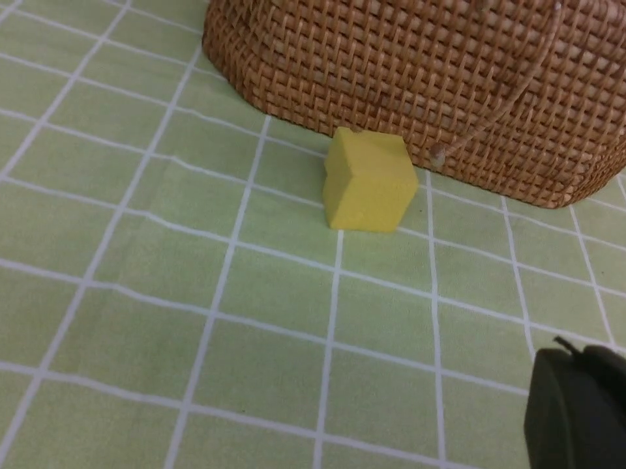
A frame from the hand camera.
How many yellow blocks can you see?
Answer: Just one
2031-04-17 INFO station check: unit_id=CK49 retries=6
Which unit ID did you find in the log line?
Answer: CK49
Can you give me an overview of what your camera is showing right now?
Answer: I see a green surface marked with a grid of pale lines. A yellow block sits on it in front of a brown woven object that is cut off by the top of the view. Part of something black, likely my gripper, shows in the lower right corner.
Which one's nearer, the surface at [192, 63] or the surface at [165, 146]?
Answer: The surface at [165, 146].
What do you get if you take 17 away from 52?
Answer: 35
